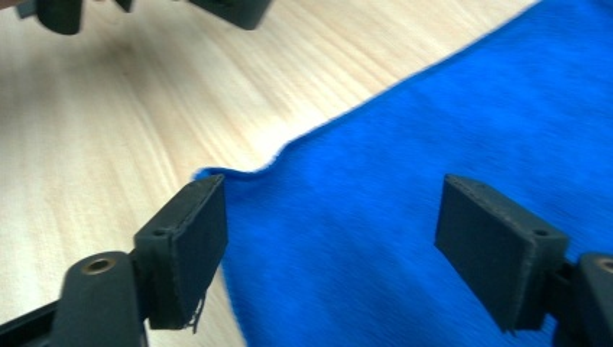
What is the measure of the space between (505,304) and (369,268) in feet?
0.232

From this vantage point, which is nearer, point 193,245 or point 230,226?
point 193,245

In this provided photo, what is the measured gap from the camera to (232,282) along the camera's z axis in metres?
0.137

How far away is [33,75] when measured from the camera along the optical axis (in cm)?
22.7

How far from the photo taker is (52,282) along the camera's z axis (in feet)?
0.479

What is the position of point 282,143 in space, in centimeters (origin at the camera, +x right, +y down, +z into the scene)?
(-1.3, -1.7, 17.8)

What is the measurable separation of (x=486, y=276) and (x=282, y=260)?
0.086 m

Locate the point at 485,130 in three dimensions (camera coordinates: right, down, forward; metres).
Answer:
(0.097, -0.023, 0.169)

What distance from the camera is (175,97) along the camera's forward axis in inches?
8.05

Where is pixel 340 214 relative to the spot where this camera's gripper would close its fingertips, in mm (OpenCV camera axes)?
(8, 14, 40)

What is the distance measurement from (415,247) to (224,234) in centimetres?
8.7

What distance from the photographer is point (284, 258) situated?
14.2 cm

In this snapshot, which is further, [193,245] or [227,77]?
[227,77]

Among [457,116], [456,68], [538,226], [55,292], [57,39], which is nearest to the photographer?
[538,226]

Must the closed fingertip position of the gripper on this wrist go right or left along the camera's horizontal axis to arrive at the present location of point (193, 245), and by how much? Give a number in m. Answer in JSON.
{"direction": "left", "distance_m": 0.035}

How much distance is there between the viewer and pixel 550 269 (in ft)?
0.211

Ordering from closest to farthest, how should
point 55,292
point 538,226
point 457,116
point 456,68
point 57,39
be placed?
point 538,226 → point 55,292 → point 457,116 → point 456,68 → point 57,39

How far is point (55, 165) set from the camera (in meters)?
0.182

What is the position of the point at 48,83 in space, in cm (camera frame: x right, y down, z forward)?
(-18.3, -6.4, 22.2)

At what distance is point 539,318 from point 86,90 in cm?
26.5

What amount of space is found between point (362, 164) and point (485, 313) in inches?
3.33

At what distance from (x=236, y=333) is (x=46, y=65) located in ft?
0.797

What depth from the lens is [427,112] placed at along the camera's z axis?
0.180 metres

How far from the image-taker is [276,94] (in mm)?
199

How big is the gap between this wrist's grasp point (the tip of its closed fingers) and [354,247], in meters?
0.043

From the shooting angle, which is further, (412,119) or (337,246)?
(412,119)

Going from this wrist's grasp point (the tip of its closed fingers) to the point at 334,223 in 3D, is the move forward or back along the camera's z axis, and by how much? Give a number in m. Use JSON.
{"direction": "forward", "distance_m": 0.037}
